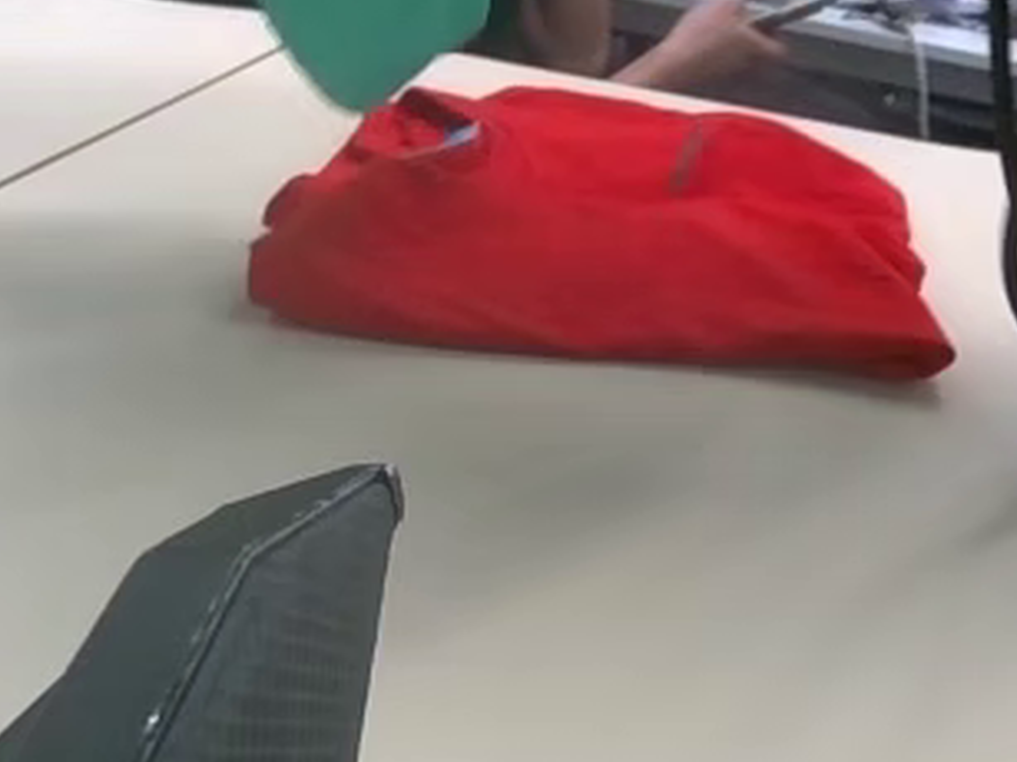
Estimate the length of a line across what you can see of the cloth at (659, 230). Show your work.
Physical size ≈ 22.5 cm
Edges: (274, 203), (912, 248)
Apparent size = √((912 − 274)² + (248 − 203)²) = 640 px
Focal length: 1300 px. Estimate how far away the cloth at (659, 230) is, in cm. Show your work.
Depth = focal length × physical size ÷ apparent size = 1300 × 22.5 ÷ 640 = 45.7 cm
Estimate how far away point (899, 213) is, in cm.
52.3
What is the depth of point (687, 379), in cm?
38.5
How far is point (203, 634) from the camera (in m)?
0.067
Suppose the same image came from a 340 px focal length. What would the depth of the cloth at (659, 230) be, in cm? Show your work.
Depth = focal length × physical size ÷ apparent size = 340 × 22.5 ÷ 640 = 12.0 cm
